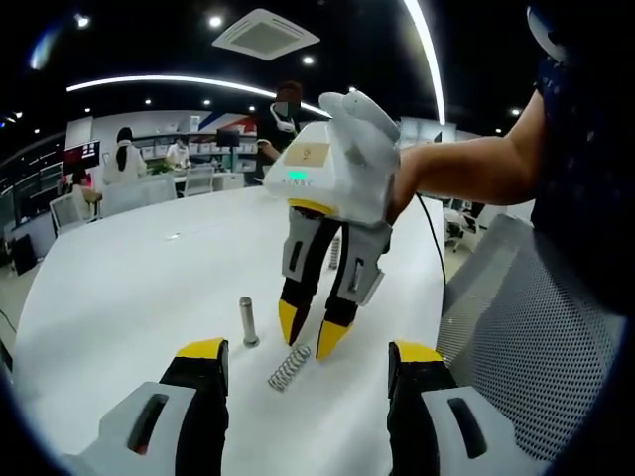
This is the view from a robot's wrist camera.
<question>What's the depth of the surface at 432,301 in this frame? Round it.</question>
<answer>28 cm</answer>
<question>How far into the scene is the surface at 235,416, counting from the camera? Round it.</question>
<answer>12 cm</answer>
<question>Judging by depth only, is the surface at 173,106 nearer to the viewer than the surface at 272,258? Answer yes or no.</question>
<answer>No</answer>
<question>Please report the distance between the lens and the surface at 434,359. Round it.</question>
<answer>8 cm</answer>
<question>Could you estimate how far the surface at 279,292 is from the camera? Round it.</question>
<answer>29 cm</answer>
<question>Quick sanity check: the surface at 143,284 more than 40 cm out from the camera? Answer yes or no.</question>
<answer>No</answer>
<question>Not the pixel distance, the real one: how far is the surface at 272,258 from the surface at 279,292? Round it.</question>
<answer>11 cm</answer>
